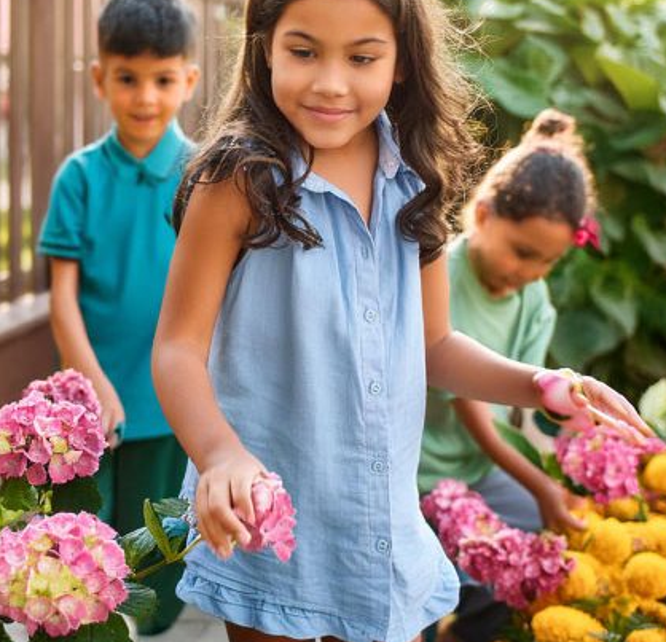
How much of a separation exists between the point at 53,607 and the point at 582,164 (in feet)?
6.73

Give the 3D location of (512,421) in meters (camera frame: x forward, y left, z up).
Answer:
(3.91, -0.53, -0.30)

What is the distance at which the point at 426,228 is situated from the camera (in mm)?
2105

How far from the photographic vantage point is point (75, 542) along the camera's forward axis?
151 cm

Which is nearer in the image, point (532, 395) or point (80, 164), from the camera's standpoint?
point (532, 395)

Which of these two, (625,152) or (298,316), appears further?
(625,152)

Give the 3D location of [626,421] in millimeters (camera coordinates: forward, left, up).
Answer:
(2033, -453, -154)

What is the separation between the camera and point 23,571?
1491 millimetres

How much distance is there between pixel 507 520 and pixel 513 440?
279 mm

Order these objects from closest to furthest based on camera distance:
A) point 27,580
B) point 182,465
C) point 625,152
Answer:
point 27,580 → point 182,465 → point 625,152

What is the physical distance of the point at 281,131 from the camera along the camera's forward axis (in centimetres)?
202

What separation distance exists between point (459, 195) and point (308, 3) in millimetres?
546

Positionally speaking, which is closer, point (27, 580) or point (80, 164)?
point (27, 580)

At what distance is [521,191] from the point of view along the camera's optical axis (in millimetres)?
3011

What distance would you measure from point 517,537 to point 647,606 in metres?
0.31

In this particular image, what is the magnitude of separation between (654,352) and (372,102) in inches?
117

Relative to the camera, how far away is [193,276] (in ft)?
6.32

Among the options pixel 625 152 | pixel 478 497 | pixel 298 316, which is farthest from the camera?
pixel 625 152

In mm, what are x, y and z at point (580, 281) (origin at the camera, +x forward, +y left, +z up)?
(4431, -835, 135)

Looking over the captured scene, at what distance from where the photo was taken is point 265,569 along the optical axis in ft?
6.60

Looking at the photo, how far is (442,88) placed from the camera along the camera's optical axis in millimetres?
2156

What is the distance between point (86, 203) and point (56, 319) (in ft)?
1.06

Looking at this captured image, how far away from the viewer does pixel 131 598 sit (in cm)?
167
